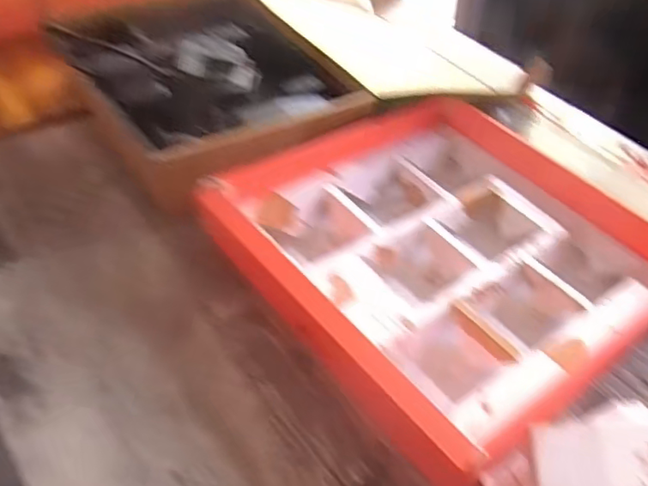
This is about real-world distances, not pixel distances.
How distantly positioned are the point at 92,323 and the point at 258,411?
185mm

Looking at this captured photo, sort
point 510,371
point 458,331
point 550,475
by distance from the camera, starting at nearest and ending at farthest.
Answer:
point 550,475, point 510,371, point 458,331

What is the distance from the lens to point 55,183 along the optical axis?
718 millimetres

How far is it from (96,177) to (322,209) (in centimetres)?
28.1

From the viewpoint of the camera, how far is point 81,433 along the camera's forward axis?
47.7 centimetres

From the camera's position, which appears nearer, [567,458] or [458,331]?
[567,458]

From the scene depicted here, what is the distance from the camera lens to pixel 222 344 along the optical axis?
1.737ft

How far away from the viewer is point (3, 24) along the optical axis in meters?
0.96

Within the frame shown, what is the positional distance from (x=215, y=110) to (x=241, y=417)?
1.233 ft

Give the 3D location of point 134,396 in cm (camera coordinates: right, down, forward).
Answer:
(-15.4, 13.0, 49.9)

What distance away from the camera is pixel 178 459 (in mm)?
456

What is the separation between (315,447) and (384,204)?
0.983 ft

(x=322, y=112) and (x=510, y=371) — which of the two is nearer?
(x=510, y=371)

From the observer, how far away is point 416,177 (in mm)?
636

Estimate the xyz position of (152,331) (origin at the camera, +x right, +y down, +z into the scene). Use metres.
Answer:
(-0.151, 0.083, 0.546)

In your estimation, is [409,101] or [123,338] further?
[409,101]

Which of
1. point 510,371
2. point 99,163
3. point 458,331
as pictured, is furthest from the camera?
point 99,163

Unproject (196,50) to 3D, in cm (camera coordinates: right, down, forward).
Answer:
(-14.9, -23.3, 77.6)

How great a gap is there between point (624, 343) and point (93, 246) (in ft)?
1.78

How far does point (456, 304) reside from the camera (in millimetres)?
509

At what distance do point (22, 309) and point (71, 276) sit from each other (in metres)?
0.05

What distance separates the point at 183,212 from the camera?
0.63 metres

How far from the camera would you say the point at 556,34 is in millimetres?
1326
